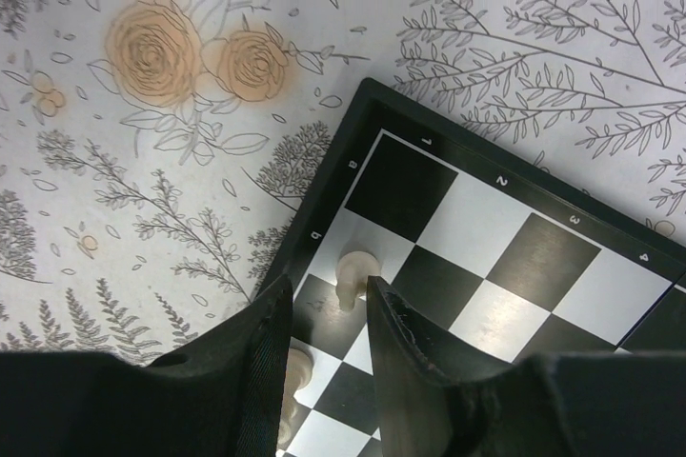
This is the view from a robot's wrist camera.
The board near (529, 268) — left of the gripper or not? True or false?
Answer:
False.
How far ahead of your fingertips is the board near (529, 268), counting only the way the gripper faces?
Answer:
0.4 in.
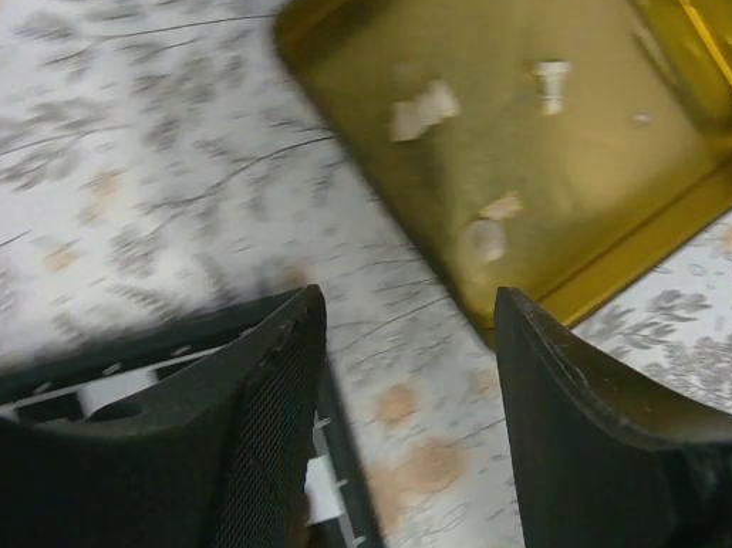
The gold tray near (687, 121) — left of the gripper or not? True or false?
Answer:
False.
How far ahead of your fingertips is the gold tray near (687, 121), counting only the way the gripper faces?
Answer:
5.8 in.
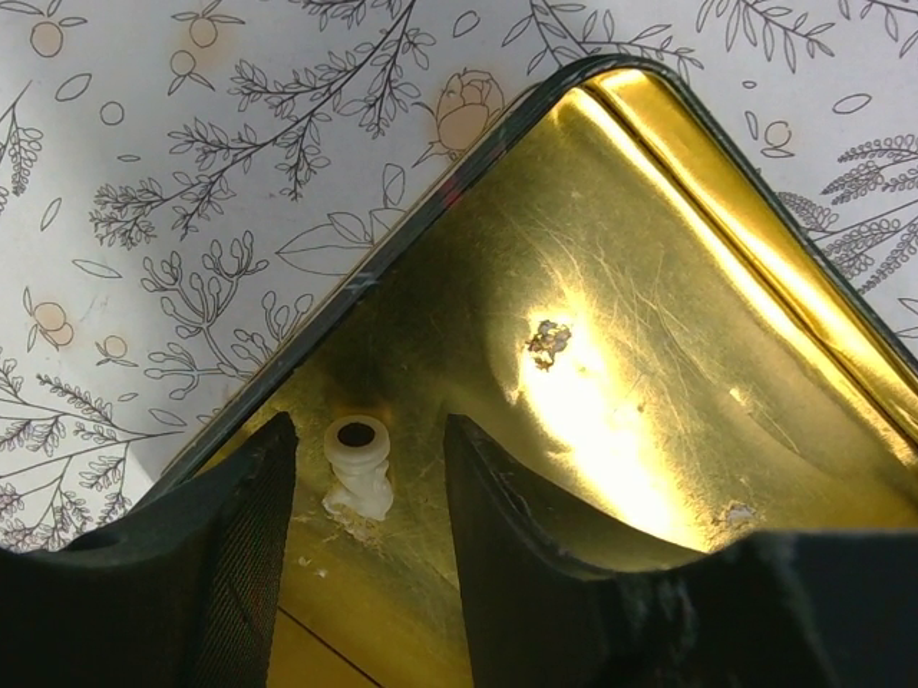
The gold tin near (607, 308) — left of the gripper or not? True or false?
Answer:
False.
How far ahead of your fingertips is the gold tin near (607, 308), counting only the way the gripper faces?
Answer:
1.2 in.
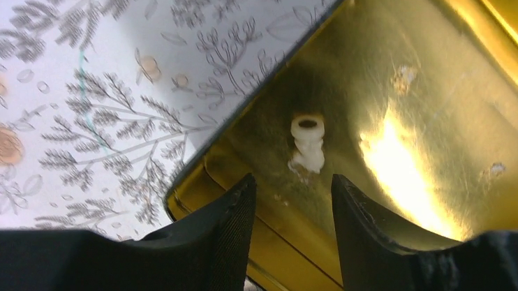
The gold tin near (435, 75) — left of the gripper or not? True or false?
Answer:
False.
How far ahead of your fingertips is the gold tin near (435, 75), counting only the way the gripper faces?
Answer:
1.9 in.
